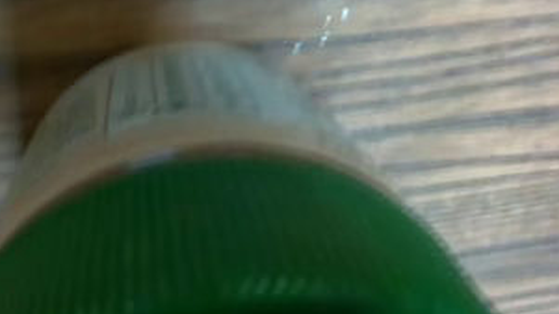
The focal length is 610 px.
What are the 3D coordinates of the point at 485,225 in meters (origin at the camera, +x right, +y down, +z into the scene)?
(0.048, 0.016, 0.151)

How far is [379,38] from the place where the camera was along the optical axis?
5.04 inches

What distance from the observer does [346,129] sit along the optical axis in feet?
0.439

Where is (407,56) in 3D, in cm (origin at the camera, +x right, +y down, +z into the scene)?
(2.6, -2.1, 13.1)

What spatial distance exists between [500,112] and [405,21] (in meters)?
0.031

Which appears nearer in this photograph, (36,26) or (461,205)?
(36,26)

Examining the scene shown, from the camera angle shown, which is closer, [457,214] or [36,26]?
[36,26]

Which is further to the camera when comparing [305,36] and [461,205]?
[461,205]

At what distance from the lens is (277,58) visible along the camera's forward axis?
12.5 centimetres

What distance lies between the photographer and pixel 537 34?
0.135 meters

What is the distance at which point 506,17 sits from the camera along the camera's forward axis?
0.132m

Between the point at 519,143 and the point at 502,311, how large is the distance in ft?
0.151

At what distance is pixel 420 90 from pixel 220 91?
0.053m

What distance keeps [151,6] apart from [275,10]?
0.081 feet

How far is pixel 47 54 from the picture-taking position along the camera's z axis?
115mm

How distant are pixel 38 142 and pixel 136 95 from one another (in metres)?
0.026

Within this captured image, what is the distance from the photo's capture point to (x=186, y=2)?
0.117 meters

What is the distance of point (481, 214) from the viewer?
0.492 ft

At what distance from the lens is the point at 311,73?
5.03 inches

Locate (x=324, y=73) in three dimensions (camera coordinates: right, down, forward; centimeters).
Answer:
(0.9, -1.7, 12.8)
